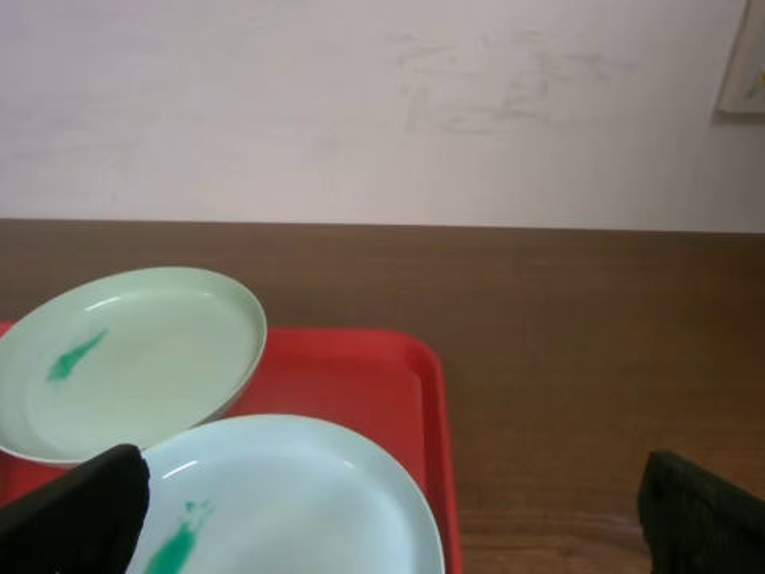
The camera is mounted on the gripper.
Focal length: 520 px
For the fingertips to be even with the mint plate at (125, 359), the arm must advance 25 cm.
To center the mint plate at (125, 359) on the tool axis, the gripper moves 20 cm left and 14 cm down.
